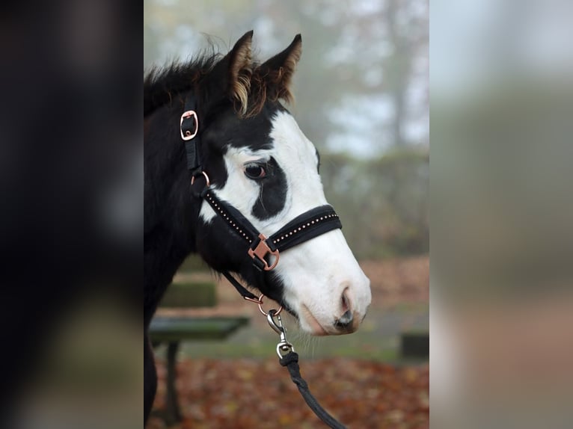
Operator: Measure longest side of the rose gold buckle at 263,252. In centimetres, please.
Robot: 5.3 centimetres
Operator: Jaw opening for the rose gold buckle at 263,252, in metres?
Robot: 0.037 metres
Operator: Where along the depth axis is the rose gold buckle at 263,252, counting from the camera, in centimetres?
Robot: 118.8 centimetres
